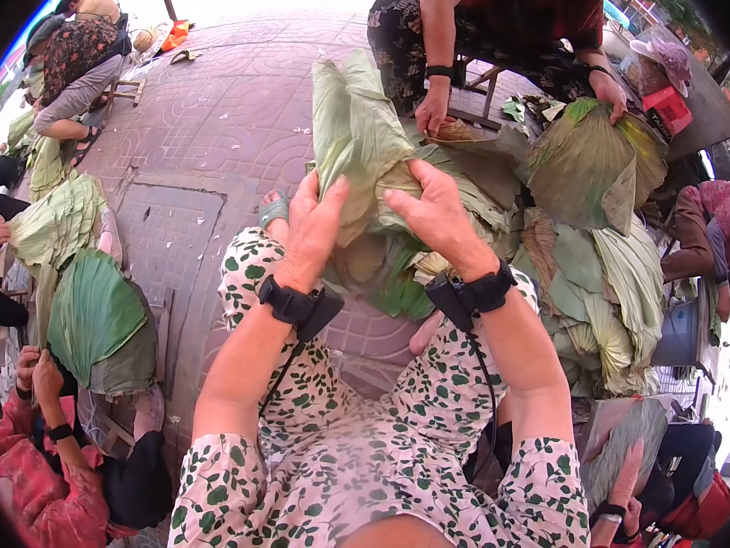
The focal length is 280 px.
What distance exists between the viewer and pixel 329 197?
288 mm

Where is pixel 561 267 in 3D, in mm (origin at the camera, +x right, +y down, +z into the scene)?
(534, -25, 634)

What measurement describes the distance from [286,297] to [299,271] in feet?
0.095

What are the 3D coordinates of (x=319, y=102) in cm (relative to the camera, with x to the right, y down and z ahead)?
(-5.9, -22.3, 31.4)

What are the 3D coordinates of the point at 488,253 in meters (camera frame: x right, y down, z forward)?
(0.120, -0.021, 0.257)

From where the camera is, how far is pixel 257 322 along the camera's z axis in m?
0.275

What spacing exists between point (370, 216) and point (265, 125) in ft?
2.531

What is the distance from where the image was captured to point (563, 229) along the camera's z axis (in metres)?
0.641

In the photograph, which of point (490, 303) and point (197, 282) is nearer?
point (490, 303)

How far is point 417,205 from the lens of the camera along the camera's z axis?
26.1 cm

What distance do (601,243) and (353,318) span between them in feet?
2.304

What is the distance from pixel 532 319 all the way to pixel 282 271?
0.263 m

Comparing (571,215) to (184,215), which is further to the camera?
(184,215)

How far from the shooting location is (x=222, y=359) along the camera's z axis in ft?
0.882

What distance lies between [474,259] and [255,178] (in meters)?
0.729

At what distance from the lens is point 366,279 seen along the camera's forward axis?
0.334m

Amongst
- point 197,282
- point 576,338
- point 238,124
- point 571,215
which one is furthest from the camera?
point 238,124

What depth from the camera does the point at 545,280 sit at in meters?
0.675

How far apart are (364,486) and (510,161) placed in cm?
78.3

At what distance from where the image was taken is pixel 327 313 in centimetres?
32.4

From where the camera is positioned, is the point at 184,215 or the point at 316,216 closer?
the point at 316,216

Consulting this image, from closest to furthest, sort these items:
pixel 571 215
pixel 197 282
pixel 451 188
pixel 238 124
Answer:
1. pixel 451 188
2. pixel 571 215
3. pixel 197 282
4. pixel 238 124

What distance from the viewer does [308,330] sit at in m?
0.326
